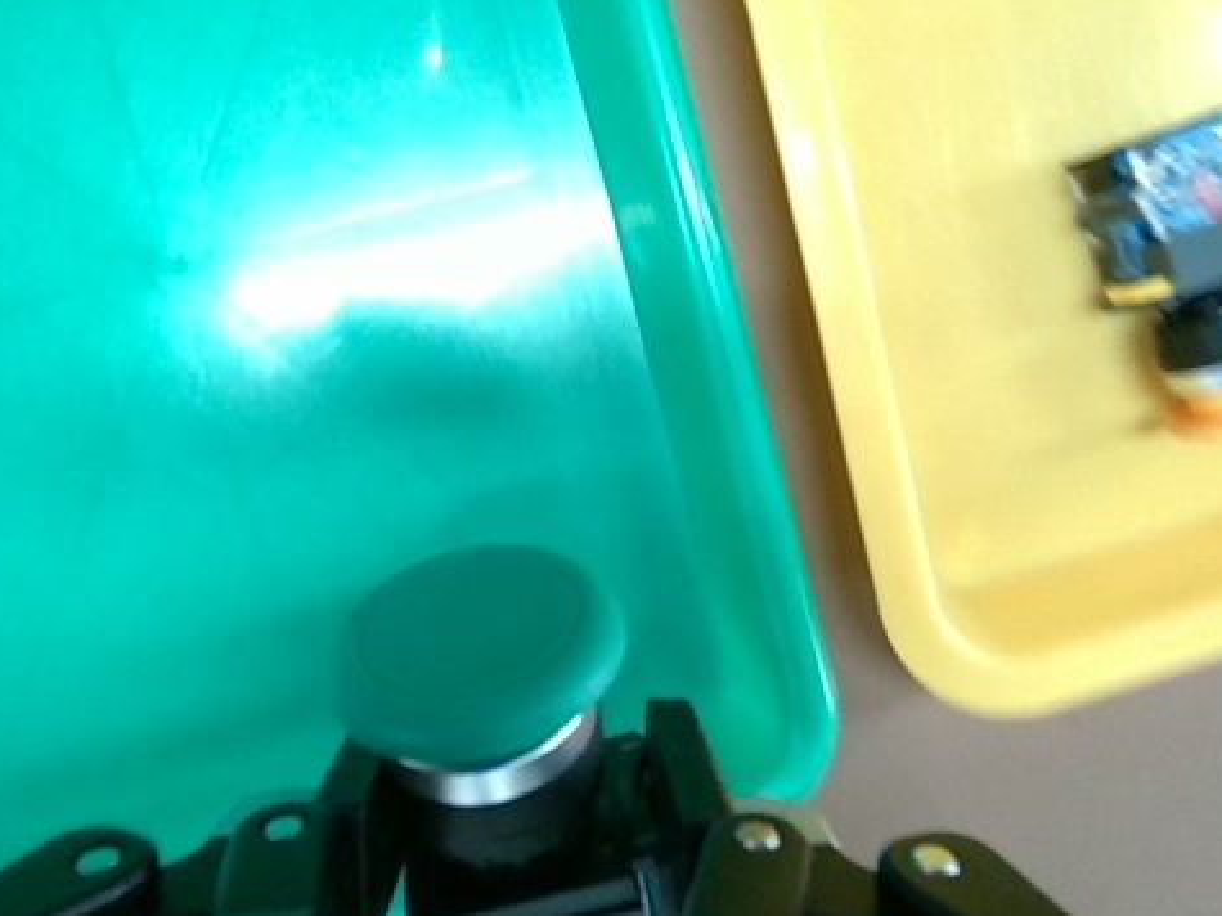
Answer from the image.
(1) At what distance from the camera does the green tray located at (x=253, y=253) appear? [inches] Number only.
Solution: 9
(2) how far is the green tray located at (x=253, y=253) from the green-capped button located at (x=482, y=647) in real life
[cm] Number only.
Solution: 14
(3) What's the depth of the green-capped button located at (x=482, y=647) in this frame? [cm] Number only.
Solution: 14
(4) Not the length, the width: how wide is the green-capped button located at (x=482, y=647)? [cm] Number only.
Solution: 4
